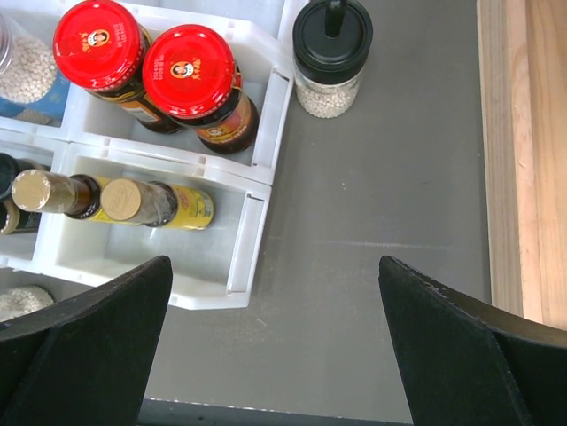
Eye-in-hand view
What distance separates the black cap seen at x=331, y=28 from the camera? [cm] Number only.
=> 24.9
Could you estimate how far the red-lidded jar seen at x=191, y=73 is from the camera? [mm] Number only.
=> 238
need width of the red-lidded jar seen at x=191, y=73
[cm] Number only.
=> 6.2
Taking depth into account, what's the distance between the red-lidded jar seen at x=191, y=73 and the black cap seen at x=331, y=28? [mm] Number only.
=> 105
